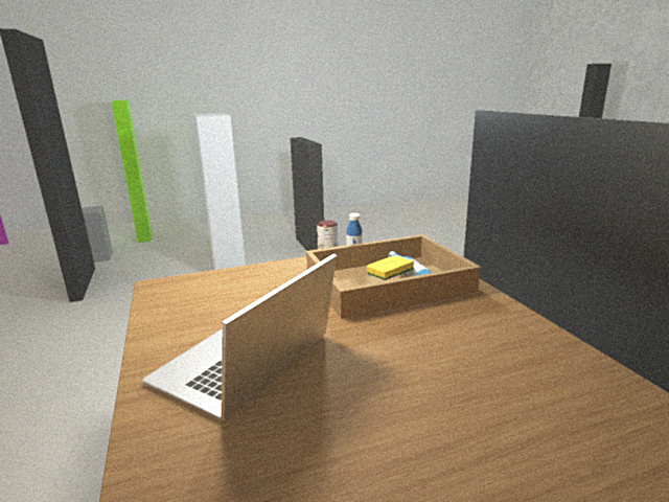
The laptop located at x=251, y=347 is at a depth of 76.2 centimetres.
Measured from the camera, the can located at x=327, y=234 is 142.8 centimetres away.
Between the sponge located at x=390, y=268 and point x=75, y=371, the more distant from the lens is point x=75, y=371.
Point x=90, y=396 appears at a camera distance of 178.7 centimetres.
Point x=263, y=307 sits 75.5 centimetres from the camera.
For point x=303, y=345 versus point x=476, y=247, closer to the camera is point x=303, y=345.
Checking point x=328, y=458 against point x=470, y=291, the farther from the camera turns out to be point x=470, y=291.
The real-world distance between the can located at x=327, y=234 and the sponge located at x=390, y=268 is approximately 31.2 centimetres.
